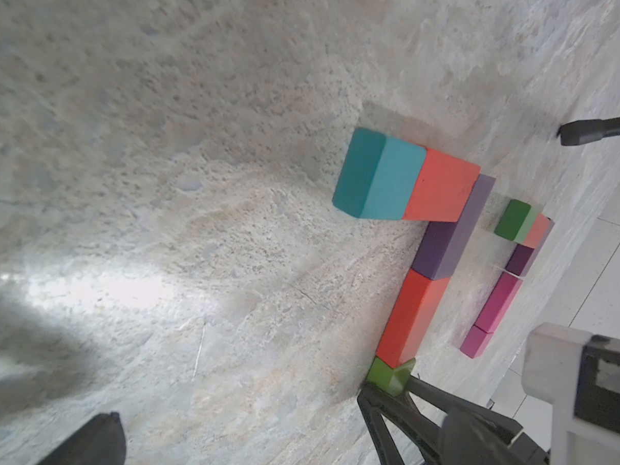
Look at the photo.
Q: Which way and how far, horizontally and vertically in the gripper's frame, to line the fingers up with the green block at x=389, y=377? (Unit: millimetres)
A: 67 right, 88 down
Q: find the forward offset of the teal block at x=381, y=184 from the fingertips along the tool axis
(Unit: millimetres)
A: 58
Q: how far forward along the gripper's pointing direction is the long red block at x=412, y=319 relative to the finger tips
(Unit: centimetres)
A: 9.8
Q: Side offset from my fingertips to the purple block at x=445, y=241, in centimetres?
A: 8.9 right
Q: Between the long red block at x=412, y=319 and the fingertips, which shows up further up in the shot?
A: The long red block at x=412, y=319
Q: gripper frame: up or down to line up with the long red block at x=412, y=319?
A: down
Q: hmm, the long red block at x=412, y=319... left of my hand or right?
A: right
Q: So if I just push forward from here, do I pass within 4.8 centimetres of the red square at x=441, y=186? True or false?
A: False
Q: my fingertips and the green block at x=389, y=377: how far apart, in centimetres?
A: 14.5
